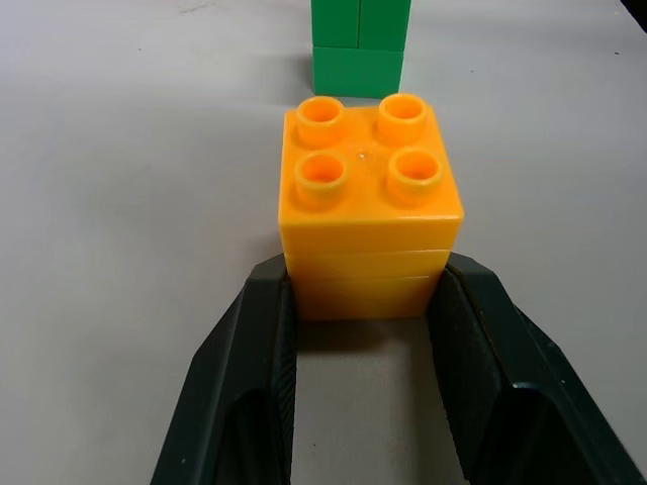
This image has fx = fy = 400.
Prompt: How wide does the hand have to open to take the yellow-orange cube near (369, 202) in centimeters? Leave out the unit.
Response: 3.4

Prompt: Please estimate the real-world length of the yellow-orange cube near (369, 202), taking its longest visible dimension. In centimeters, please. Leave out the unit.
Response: 5.0

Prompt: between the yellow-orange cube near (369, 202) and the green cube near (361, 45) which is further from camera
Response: green cube

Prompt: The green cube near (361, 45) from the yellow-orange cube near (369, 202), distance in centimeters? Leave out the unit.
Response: 9.2

